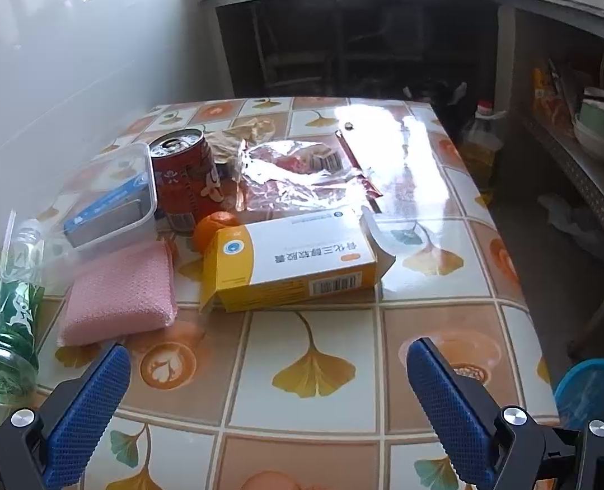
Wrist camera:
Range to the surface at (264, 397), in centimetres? 20.1 cm
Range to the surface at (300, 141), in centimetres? 45.9 cm
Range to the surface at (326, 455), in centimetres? 17.0 cm
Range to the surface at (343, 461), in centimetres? 16.6 cm
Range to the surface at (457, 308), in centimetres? 23.5 cm
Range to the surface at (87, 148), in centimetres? 55.6 cm
